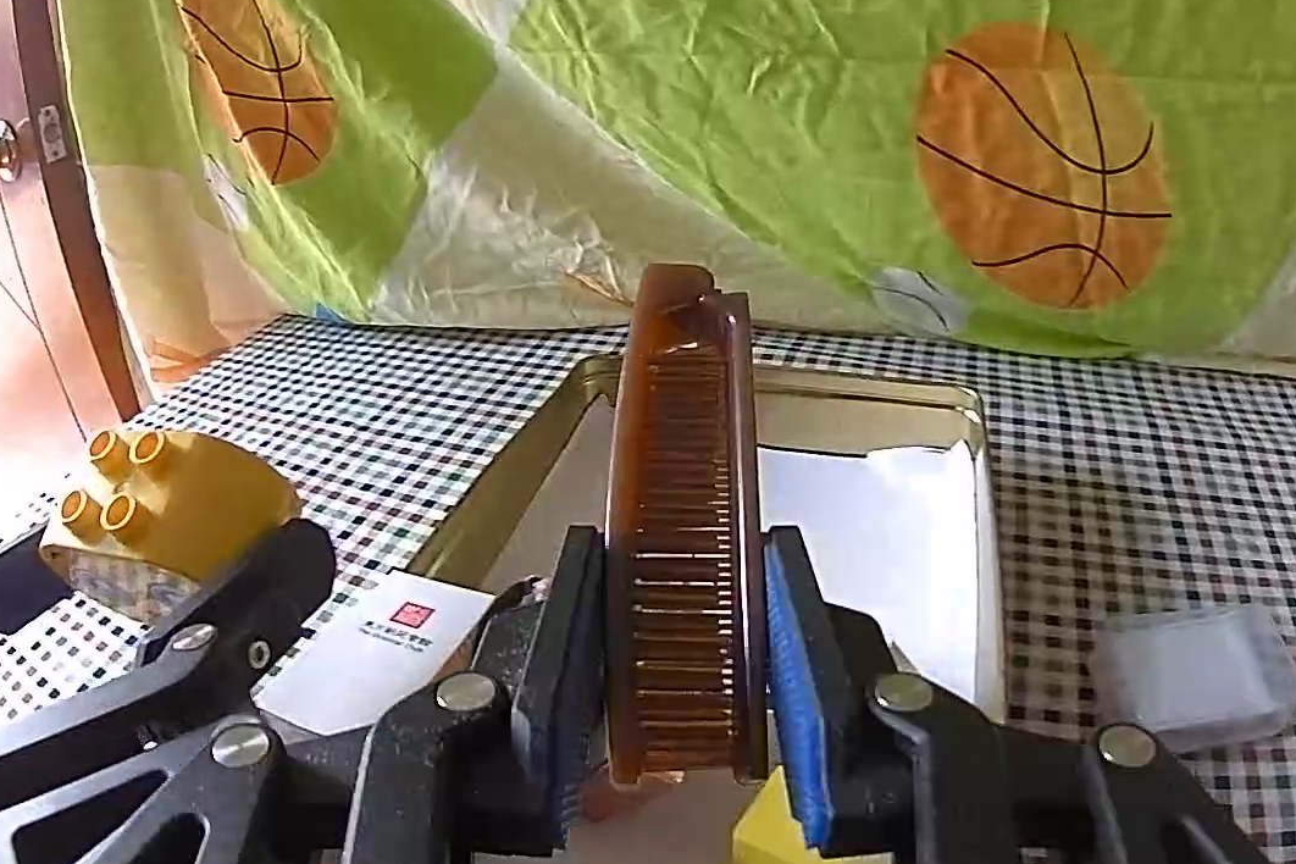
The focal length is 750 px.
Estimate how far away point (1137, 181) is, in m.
0.350
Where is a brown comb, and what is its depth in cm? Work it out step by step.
Location: (687, 515)
Opposite edges: (606, 523), (760, 521)
Size in the image = sqrt((760 - 606)^2 + (523 - 521)^2) = 154 px
True size ≈ 2.4 cm
Depth = focal length * true size / size in the image = 750 * 2.4 / 154 = 11.7 cm
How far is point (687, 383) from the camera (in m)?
0.133
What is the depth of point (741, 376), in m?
0.135
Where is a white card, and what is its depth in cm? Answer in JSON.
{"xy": [394, 643], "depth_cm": 19.4}
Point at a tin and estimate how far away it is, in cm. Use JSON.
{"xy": [980, 442], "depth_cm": 29.5}
